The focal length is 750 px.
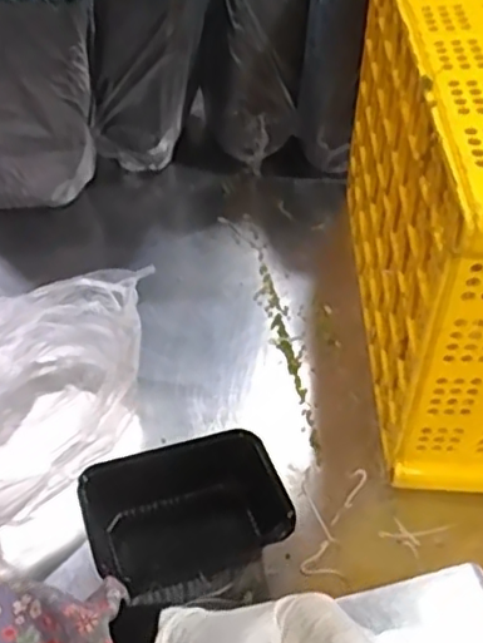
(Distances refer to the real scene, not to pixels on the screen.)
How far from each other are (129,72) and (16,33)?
0.646 feet

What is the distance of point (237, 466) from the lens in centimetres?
73.6

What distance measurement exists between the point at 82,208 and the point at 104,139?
0.385ft

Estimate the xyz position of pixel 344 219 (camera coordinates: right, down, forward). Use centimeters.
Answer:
(15.1, -14.9, 112.2)

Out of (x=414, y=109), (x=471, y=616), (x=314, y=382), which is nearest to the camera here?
(x=471, y=616)

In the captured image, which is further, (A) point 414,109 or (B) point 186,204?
(B) point 186,204

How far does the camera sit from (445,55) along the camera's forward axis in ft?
2.305

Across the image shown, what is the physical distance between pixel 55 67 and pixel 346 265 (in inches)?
17.85

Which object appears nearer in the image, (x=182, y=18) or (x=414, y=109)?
(x=414, y=109)

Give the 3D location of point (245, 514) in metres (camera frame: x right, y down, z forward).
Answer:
(0.004, 0.188, 0.722)

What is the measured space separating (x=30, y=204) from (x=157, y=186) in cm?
21.2

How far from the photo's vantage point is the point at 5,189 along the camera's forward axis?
3.361 ft

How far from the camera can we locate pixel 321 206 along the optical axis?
3.782 ft

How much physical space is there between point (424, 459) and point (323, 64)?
60.8cm

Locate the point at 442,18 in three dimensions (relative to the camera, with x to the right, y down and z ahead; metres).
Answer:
(0.196, -0.297, 0.763)

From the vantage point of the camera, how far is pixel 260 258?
1047 mm

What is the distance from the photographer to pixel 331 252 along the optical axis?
3.481 feet

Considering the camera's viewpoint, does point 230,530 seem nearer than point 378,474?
Yes

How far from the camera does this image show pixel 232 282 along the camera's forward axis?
1.000 meters

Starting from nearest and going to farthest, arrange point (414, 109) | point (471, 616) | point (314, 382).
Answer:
point (471, 616)
point (414, 109)
point (314, 382)

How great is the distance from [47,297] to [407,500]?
0.444m

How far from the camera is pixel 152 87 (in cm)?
105.2

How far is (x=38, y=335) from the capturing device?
0.842 metres
